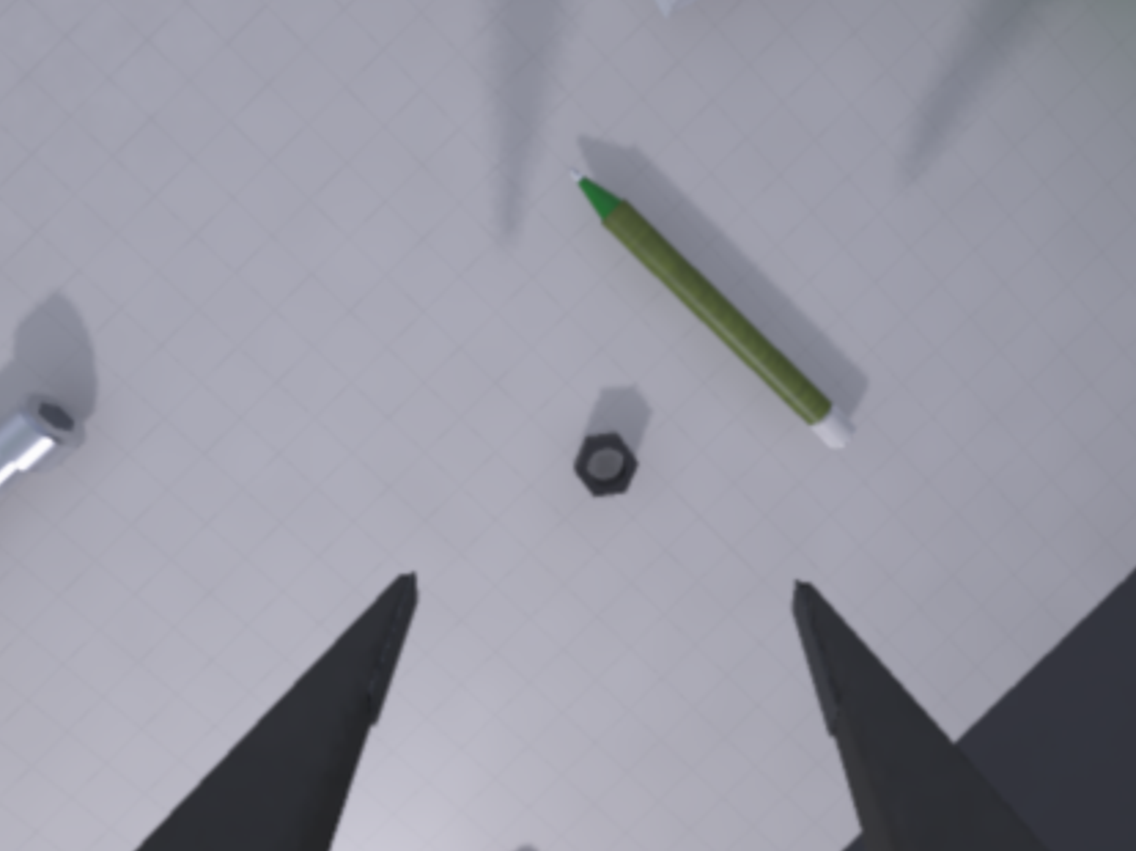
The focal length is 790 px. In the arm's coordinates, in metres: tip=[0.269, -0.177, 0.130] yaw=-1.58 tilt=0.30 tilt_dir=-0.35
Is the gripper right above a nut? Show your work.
Nut: at (613, 481)
Going straight down, the gripper lands at: (587, 515)
Gap right in the picture ≈ 0.007 m
Gap up in the picture ≈ 0.012 m
Picture right, in the arm's axes = (cos(yaw), sin(yaw)) = (cos(-1.58), sin(-1.58)) = (-0.009, -1.000)
Picture up, in the arm's axes = (-sin(yaw), cos(yaw)) = (1.000, -0.009)
Move = gap right × picture right + gap up × picture up = 0.007 × (-0.009, -1.000) + 0.012 × (1.000, -0.009) = (0.012, -0.007) m
Goal = tip + move = (0.269, -0.177) + (0.012, -0.007) = (0.281, -0.184) m
Distance to move = √(0.012² + (-0.007)²) = 0.014 m
Lined up (within 0.02 m)? 0.014 < 0.02, so yes
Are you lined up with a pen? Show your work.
Pen: at (717, 314)
Going straight down, the gripper lands at: (587, 515)
Gap right in the picture ≈ 0.034 m
Gap up in the picture ≈ 0.060 m
Picture right, in the arm's axes = (cos(yaw), sin(yaw)) = (cos(-1.58), sin(-1.58)) = (-0.009, -1.000)
Picture up, in the arm's axes = (-sin(yaw), cos(yaw)) = (1.000, -0.009)
Move = gap right × picture right + gap up × picture up = 0.034 × (-0.009, -1.000) + 0.060 × (1.000, -0.009) = (0.060, -0.035) m
Goal = tip + move = (0.269, -0.177) + (0.060, -0.035) = (0.329, -0.212) m
Distance to move = √(0.060² + (-0.035)²) = 0.069 m
Lined up (within 0.02 m)? 0.069 ≥ 0.02, so no
